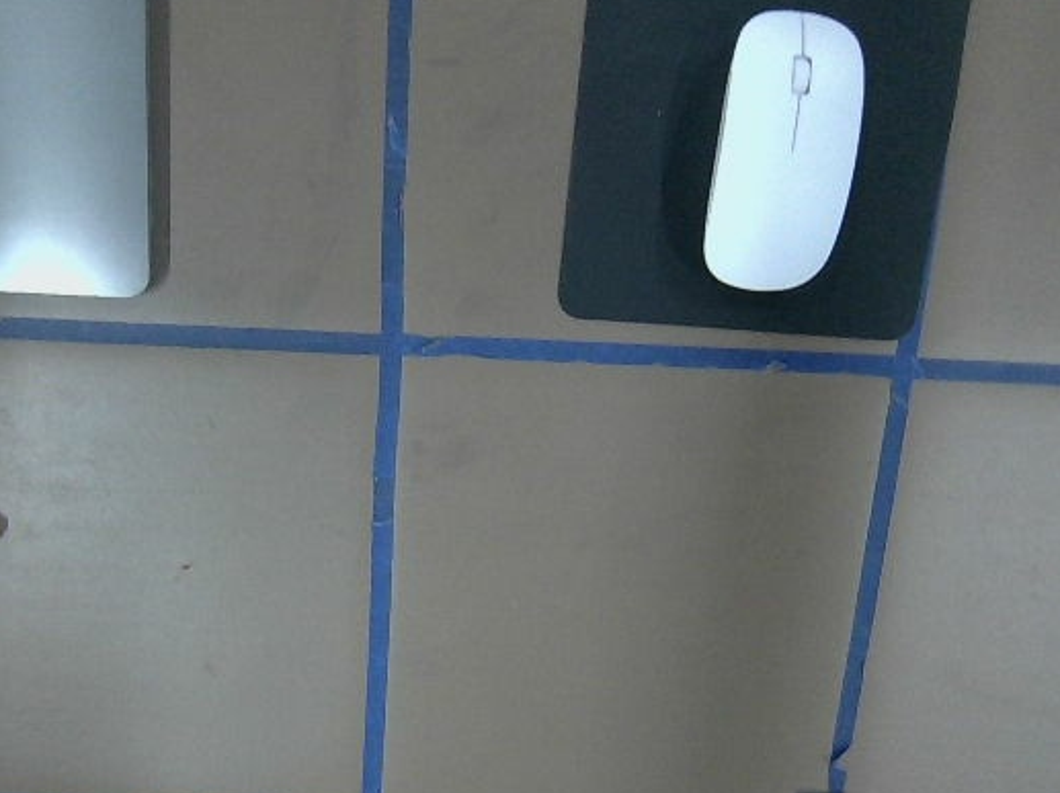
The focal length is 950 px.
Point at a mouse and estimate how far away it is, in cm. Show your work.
Location: (794, 97)
Endpoints: (719, 142), (853, 162)
Size in the image = sqrt((853 - 719)^2 + (162 - 142)^2) = 135 px
Actual size ≈ 5.8 cm
Depth = focal length * actual size / size in the image = 950 * 5.8 / 135 = 40.8 cm
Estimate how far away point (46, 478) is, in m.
0.447
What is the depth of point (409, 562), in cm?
46.1
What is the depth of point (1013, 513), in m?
0.461
